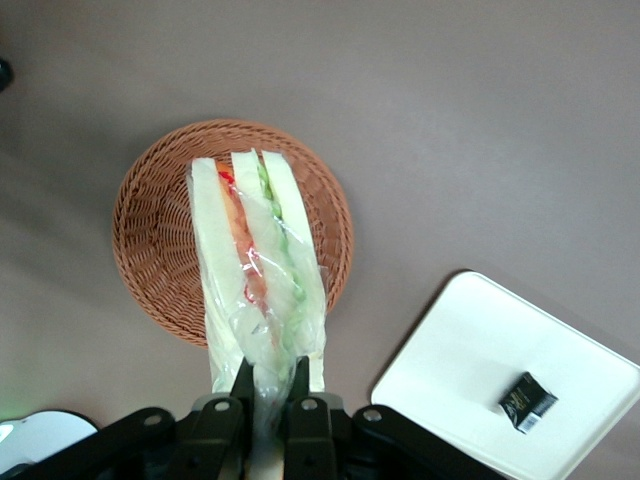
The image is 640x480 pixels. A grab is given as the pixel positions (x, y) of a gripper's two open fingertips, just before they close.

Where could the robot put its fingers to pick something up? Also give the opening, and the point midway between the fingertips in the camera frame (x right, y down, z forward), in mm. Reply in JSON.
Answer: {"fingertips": [[503, 419], [544, 378]], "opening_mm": 89, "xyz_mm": [306, 235, 588]}

